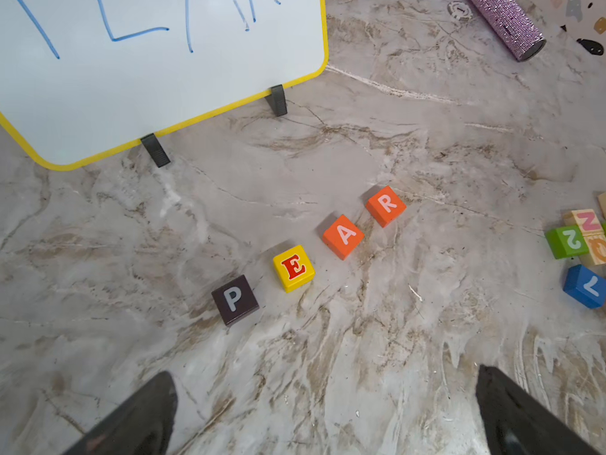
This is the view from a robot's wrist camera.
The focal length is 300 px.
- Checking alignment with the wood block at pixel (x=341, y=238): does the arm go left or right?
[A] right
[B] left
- A
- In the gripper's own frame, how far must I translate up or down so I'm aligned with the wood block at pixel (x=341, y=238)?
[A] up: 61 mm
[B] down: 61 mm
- B
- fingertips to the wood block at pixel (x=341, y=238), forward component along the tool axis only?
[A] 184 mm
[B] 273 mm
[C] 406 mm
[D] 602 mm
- A
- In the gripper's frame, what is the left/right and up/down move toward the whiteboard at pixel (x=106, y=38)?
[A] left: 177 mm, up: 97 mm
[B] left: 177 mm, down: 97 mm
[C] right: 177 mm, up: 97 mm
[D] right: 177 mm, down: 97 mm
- A
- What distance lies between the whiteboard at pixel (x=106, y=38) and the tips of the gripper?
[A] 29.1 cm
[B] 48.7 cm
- A
